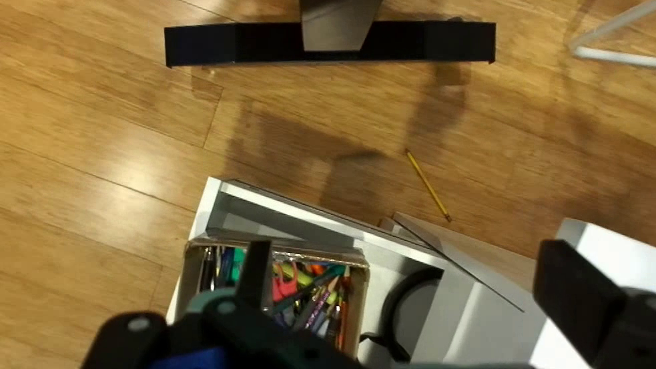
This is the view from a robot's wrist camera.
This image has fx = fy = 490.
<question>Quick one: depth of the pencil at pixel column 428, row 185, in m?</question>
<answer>~1.071 m</answer>
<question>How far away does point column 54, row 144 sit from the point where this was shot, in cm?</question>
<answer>~104.6 cm</answer>
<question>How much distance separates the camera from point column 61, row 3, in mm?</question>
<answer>~1031 mm</answer>
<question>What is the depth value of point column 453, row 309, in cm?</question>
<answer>~52.4 cm</answer>
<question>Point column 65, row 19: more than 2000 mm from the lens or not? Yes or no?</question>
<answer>No</answer>
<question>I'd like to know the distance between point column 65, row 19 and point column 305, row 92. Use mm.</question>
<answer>~530 mm</answer>
